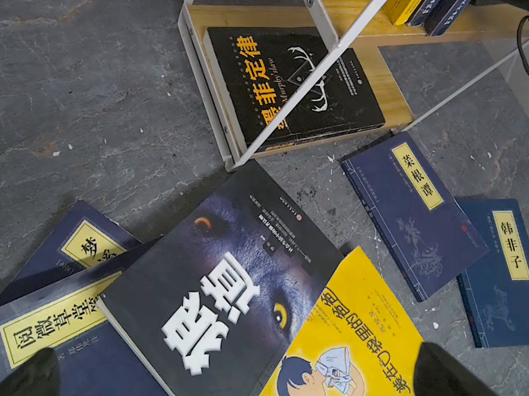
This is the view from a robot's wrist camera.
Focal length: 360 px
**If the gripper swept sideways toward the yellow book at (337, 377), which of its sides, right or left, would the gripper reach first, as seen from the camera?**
left

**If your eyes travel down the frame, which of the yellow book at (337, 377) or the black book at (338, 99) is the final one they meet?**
the yellow book

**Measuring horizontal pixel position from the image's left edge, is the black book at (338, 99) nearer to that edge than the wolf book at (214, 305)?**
no

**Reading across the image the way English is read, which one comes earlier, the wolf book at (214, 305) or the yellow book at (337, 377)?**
the wolf book

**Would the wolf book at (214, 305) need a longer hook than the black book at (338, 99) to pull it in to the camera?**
no

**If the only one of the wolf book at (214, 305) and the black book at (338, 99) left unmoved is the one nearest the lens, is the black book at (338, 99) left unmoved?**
no

